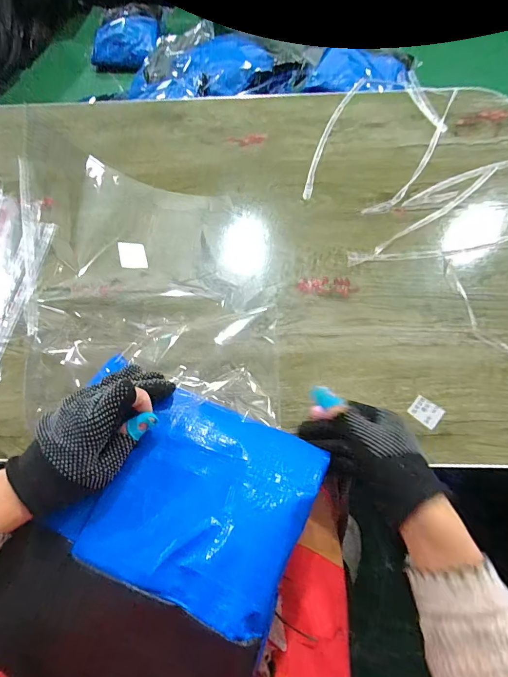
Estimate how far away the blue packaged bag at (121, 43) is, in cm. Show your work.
Opposite edges: (93, 43), (156, 43)
Real size ≈ 24.1 cm
Size in the image = 156 - 93 = 63 px
Focal length ≈ 390 px
Depth = focal length · real size / size in the image = 390 · 24.1 / 63 = 149.2 cm
